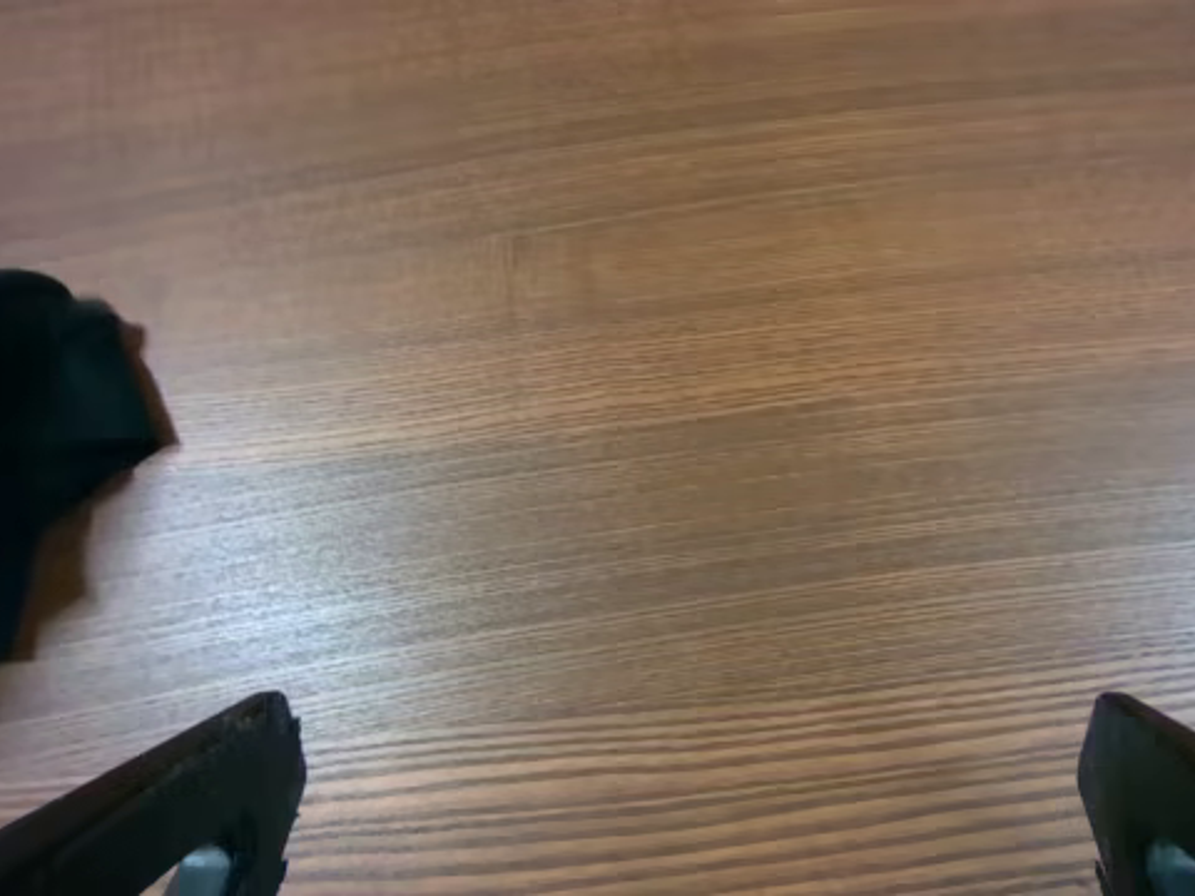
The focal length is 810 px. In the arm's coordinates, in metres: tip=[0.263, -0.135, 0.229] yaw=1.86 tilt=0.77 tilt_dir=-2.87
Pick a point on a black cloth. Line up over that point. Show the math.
Black cloth: at (26, 426)
Where the gripper would land: (687, 719)
Error right in the picture ≈ -0.268 m
Error up in the picture ≈ 0.109 m
Picture right, in the arm's axes = (cos(yaw), sin(yaw)) = (cos(1.86), sin(1.86)) = (-0.285, 0.958)
Picture up, in the arm's axes = (-sin(yaw), cos(yaw)) = (-0.958, -0.285)
Move = error right · picture right + error up · picture up = -0.268 · (-0.285, 0.958) + 0.109 · (-0.958, -0.285) = (-0.028, -0.288) m
New position = tip + move = (0.263, -0.135) + (-0.028, -0.288) = (0.235, -0.423) m
Length of the move = √((-0.028)² + (-0.288)²) = 0.289 m
Lined up already (within 0.02 m)? 0.289 ≥ 0.02, so no
